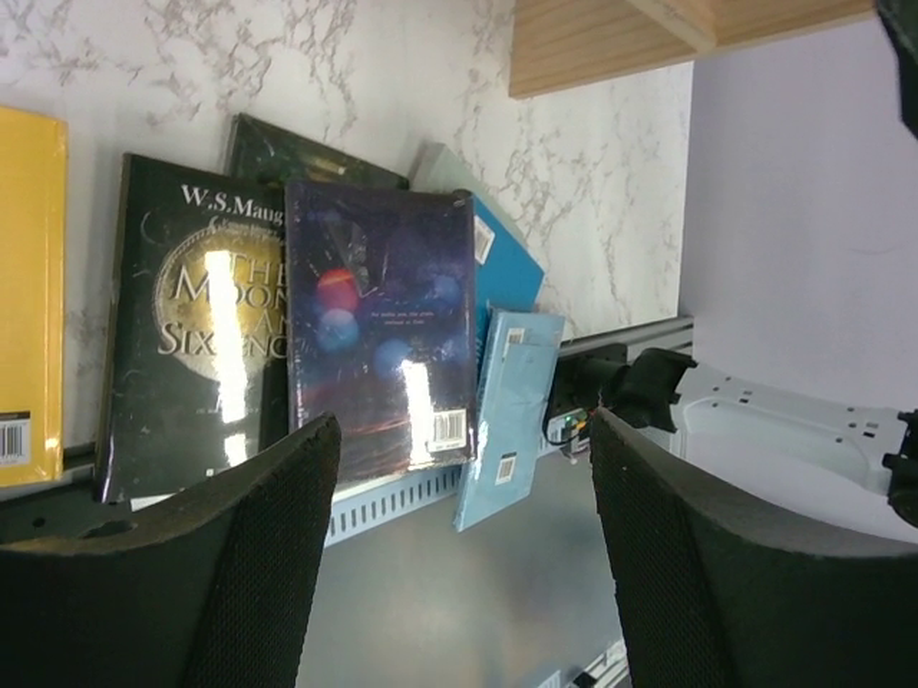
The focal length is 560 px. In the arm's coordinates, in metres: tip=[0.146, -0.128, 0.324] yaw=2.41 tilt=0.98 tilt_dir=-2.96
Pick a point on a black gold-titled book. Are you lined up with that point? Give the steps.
Black gold-titled book: pixel (195, 373)
Spot straight below the gripper: (164, 324)
Error right in the image ≈ 0.017 m
Error up in the image ≈ -0.034 m
Image right, in the arm's axes = (cos(yaw), sin(yaw)) = (cos(2.41), sin(2.41)) = (-0.744, 0.668)
Image up, in the arm's axes = (-sin(yaw), cos(yaw)) = (-0.668, -0.744)
Move = error right × image right + error up × image up = 0.017 × (-0.744, 0.668) + (-0.034) × (-0.668, -0.744) = (0.010, 0.037) m
New position = tip + move = (0.146, -0.128) + (0.010, 0.037) = (0.156, -0.091) m
Distance to move = √(0.010² + 0.037²) = 0.038 m
Lined up (within 0.02 m)? 0.038 ≥ 0.02, so no
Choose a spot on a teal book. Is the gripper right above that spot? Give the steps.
Teal book: pixel (524, 340)
Spot straight below the gripper: (164, 324)
Error right in the image ≈ 0.317 m
Error up in the image ≈ -0.042 m
Image right, in the arm's axes = (cos(yaw), sin(yaw)) = (cos(2.41), sin(2.41)) = (-0.744, 0.668)
Image up, in the arm's axes = (-sin(yaw), cos(yaw)) = (-0.668, -0.744)
Move = error right × image right + error up × image up = 0.317 × (-0.744, 0.668) + (-0.042) × (-0.668, -0.744) = (-0.208, 0.243) m
New position = tip + move = (0.146, -0.128) + (-0.208, 0.243) = (-0.062, 0.115) m
Distance to move = √((-0.208)² + 0.243²) = 0.320 m
Lined up (within 0.02 m)? 0.320 ≥ 0.02, so no
